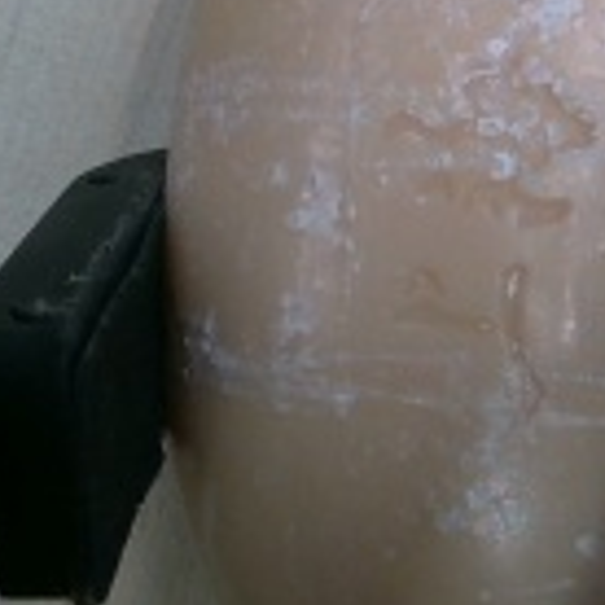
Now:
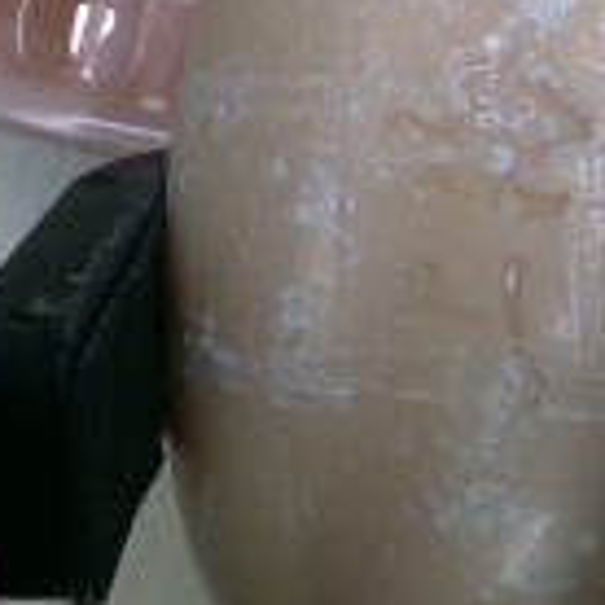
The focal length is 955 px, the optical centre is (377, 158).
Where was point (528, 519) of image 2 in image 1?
moved
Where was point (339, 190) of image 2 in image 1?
moved
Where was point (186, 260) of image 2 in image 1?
on the gripper
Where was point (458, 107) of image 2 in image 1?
moved
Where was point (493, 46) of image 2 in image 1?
moved
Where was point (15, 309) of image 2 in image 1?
on the gripper
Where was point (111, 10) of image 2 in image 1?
out of view
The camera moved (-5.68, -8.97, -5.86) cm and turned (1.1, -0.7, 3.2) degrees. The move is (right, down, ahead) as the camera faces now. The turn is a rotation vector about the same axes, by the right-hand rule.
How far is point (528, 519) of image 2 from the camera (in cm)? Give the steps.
In image 1: it moved, so can't triangulate
Depth: about 7.3 cm
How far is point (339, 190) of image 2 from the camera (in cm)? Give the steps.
In image 1: it moved, so can't triangulate
Depth: about 7.4 cm
